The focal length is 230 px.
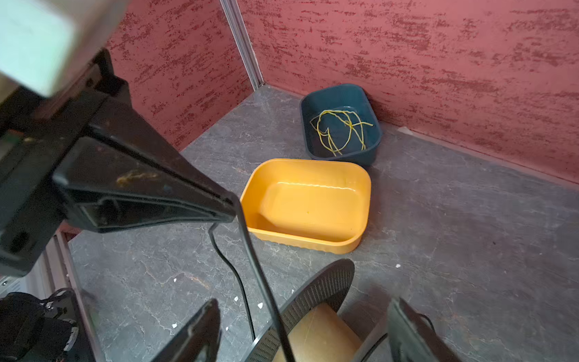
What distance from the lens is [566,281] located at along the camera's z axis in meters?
0.309

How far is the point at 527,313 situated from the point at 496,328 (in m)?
0.048

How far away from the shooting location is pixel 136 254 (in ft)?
1.765

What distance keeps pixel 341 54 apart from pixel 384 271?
0.468 metres

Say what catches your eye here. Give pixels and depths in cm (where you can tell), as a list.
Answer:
- dark blue bin (342, 124)
- cord (261, 276)
- spool (316, 340): 22.8 cm

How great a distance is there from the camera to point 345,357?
0.215 m

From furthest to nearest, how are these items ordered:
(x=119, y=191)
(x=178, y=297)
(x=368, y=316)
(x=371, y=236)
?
1. (x=178, y=297)
2. (x=371, y=236)
3. (x=368, y=316)
4. (x=119, y=191)

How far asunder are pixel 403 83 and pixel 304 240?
38.6 centimetres

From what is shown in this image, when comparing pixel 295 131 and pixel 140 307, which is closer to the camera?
pixel 140 307

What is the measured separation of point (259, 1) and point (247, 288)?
0.676 metres

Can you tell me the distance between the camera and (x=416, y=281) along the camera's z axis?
0.358m

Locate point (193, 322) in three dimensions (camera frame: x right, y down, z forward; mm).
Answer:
(-32, 44, 79)

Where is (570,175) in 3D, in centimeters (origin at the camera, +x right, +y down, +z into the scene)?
(49.8, -0.8, 38.6)

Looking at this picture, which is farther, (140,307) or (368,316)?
(140,307)

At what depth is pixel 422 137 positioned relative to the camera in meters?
0.525

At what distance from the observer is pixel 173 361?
0.063 meters

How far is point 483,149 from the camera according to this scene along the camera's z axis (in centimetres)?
46.9

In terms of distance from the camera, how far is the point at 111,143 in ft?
0.371
